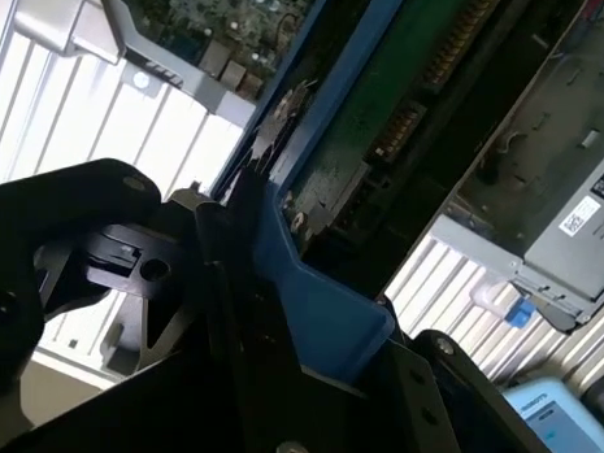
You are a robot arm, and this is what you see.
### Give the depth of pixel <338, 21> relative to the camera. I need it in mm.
About 176 millimetres

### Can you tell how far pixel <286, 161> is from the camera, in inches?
About 5.9 inches

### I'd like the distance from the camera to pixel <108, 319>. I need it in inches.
About 21.4 inches

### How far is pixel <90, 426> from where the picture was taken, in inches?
About 2.5 inches

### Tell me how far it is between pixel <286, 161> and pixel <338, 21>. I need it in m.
About 0.060 metres

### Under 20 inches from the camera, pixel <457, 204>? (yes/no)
Yes

